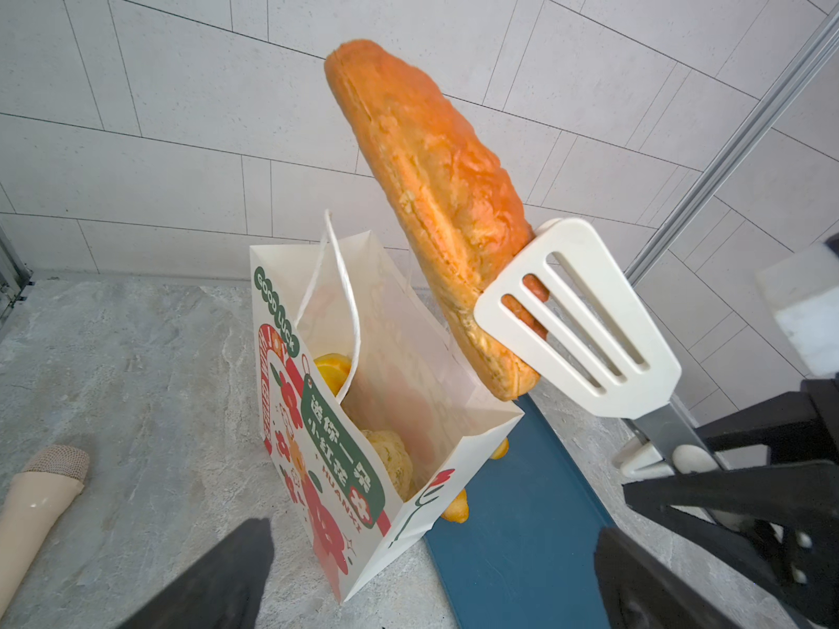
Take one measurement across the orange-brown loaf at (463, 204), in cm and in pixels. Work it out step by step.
Physical size ≈ 4.3 cm
Edges: (406, 233), (510, 181)
Apparent size = sqrt((510 - 406)^2 + (233 - 181)^2) = 116 px
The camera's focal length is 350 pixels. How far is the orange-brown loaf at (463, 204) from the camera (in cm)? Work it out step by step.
Distance = focal length * physical size / apparent size = 350 * 4.3 / 116 = 13.0 cm
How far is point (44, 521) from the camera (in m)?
0.310
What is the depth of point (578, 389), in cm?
15.2
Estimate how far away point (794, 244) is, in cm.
63.9
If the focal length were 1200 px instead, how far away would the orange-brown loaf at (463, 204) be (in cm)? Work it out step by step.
Distance = focal length * physical size / apparent size = 1200 * 4.3 / 116 = 44.5 cm
